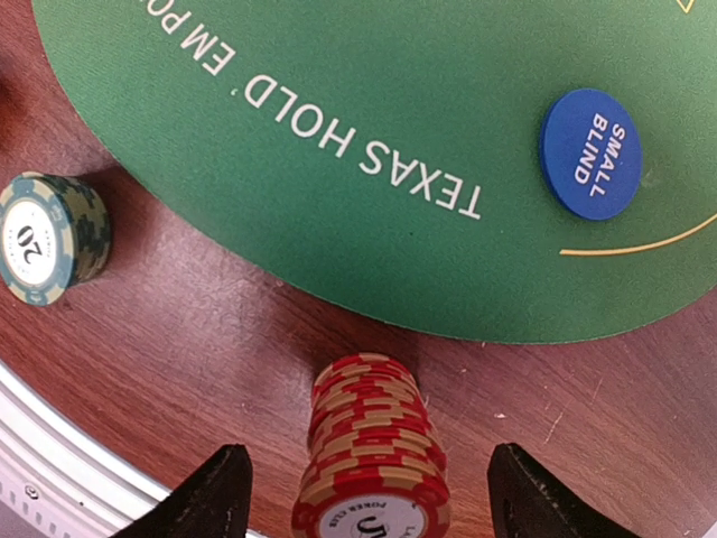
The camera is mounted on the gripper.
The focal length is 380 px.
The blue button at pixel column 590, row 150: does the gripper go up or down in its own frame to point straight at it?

Up.

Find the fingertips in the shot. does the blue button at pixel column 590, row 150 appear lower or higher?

Higher.

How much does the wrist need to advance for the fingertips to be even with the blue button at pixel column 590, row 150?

60 mm.

